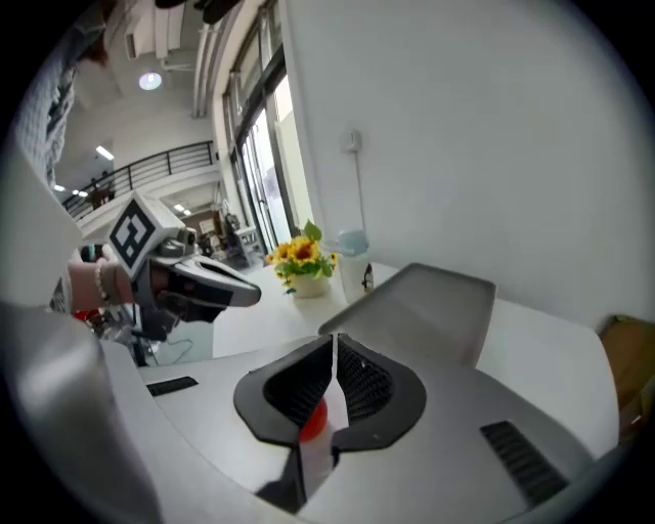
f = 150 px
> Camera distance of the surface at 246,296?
166 millimeters
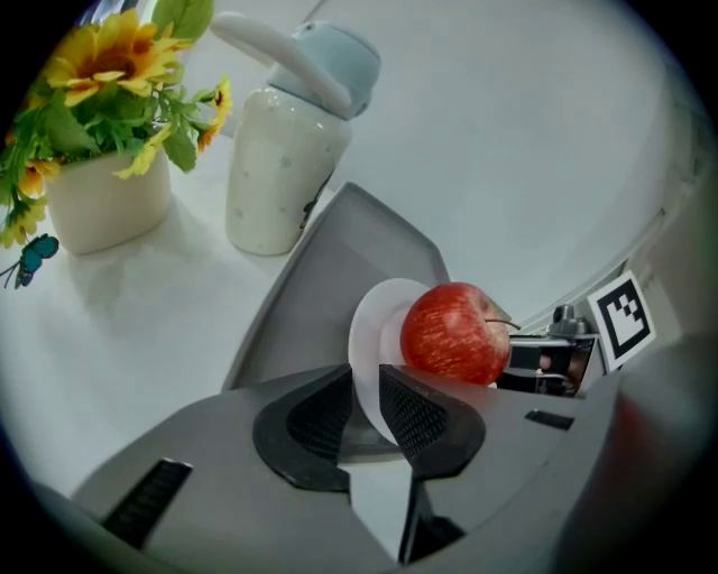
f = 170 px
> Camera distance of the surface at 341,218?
229 millimeters
